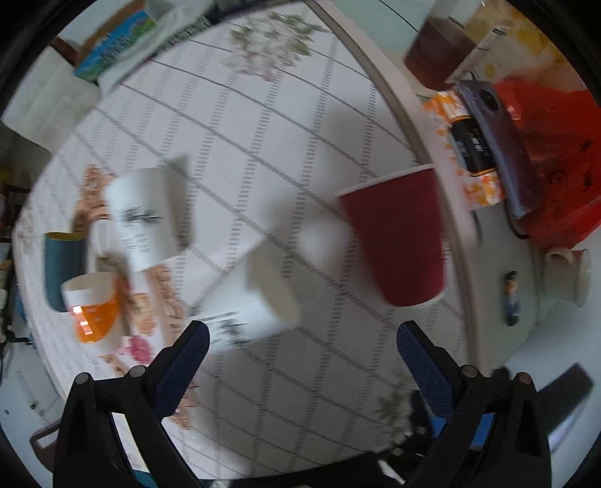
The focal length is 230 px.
Estimate depth: the point at column 203, row 202. (in centimetres)
The depth is 22.3 cm.
Straight-line distance, the point at column 468, row 192 to the point at column 275, row 117? (in centimetres)
Roughly 23.1 cm.
camera to the point at column 275, row 117 distance pls
(in centimetres)
21.9 cm.
Depth of the point at column 320, row 176 from the viewer? (in centimetres)
Looks like 22.1 cm.
